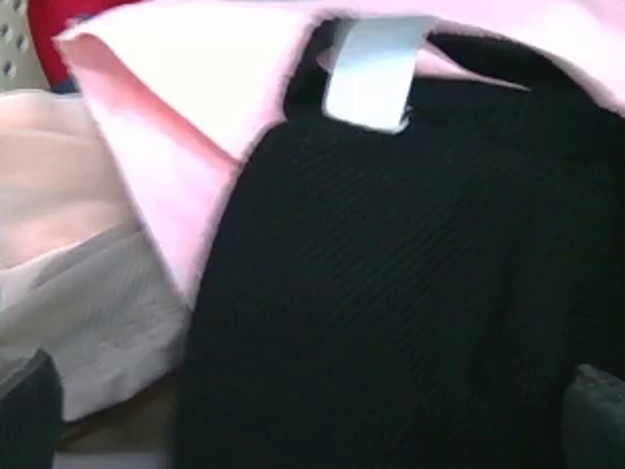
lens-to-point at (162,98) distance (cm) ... 18.6
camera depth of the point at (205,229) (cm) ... 18.1
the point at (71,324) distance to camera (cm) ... 19.6
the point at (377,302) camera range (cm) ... 16.5
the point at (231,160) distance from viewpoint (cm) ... 18.3
